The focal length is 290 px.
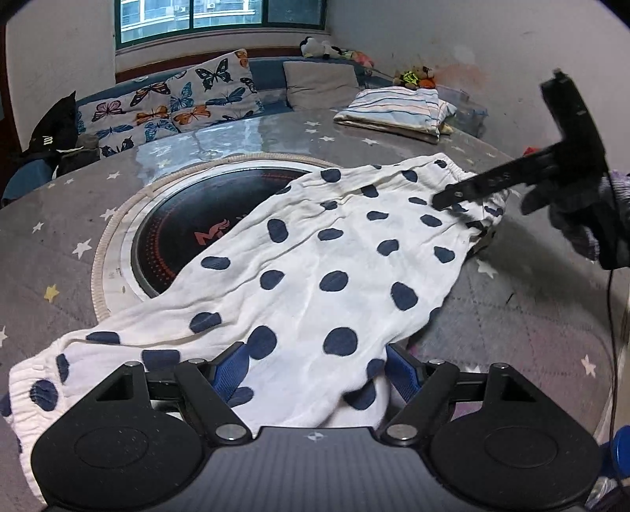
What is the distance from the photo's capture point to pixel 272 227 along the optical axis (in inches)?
9.09

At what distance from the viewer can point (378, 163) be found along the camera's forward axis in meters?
0.382

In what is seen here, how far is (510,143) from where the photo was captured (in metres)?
1.462

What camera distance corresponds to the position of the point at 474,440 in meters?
0.052

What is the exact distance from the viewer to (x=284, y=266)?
203 mm

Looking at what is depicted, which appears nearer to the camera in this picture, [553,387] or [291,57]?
[553,387]

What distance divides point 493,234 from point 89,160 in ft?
5.198

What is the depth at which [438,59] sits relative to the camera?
5.201 feet

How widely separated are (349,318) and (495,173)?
0.174m

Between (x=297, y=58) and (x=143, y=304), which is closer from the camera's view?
(x=143, y=304)

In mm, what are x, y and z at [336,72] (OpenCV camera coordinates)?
(155, -1570, 1837)

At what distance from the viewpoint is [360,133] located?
18.79 inches

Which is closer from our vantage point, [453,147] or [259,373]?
[259,373]

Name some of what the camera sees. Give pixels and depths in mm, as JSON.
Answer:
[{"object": "round black cooktop", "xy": [204, 221], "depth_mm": 268}, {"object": "grey star-patterned tabletop", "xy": [532, 315], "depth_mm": 205}]

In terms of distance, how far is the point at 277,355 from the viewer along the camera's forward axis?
14.7 cm

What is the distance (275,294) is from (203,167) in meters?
0.261

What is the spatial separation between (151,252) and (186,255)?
0.036 metres

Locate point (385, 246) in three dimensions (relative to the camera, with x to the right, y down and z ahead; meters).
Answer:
(0.053, -0.023, 0.216)
